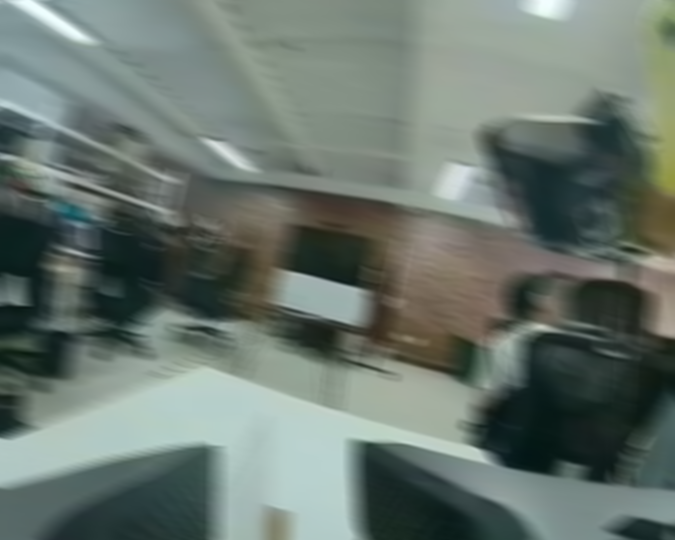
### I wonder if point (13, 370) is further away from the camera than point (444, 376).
Nope

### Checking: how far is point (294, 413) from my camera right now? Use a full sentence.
The distance from the camera to point (294, 413) is 52 centimeters.

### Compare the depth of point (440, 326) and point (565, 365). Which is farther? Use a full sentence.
Between point (565, 365) and point (440, 326), the one that lies farther from the camera is point (440, 326).

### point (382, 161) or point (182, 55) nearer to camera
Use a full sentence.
In this photo, of point (382, 161) and point (182, 55), the one closer to the camera is point (182, 55).

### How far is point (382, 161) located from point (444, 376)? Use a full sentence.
The vector from point (382, 161) to point (444, 376) has a length of 331 centimeters.

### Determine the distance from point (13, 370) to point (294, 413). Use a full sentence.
Point (13, 370) and point (294, 413) sit about 215 centimeters from each other.

